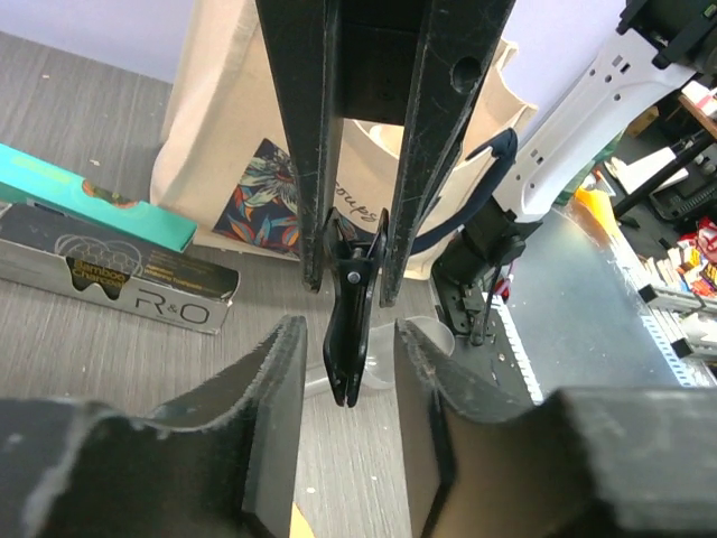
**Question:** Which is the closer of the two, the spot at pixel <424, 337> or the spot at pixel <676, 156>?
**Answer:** The spot at pixel <424, 337>.

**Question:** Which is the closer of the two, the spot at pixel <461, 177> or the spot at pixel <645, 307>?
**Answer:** The spot at pixel <461, 177>.

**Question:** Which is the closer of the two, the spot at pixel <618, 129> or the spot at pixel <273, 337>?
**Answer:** The spot at pixel <273, 337>.

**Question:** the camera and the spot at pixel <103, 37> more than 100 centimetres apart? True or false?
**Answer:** False.

